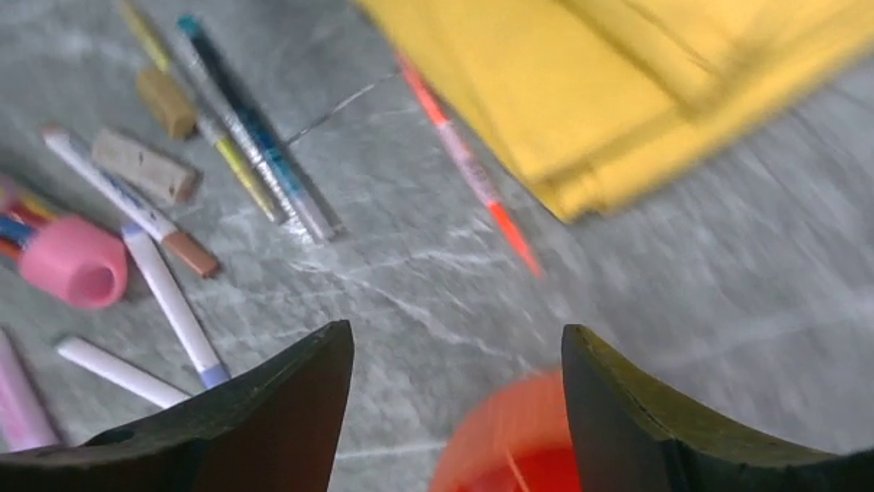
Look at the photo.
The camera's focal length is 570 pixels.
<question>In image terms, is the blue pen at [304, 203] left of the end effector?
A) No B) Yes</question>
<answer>B</answer>
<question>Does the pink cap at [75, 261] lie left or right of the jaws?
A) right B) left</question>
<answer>B</answer>
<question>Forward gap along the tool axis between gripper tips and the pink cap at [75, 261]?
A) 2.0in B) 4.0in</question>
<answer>B</answer>
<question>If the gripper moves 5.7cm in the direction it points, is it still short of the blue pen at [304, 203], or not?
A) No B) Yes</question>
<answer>B</answer>
